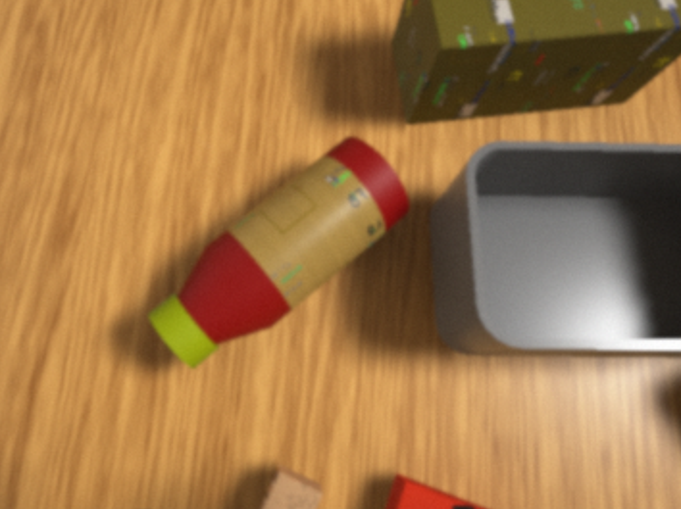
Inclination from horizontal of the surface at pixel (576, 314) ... 0°
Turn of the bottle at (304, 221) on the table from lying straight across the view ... 41°
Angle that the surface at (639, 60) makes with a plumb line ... 0°
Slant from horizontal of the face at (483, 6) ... 0°
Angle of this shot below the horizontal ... 75°
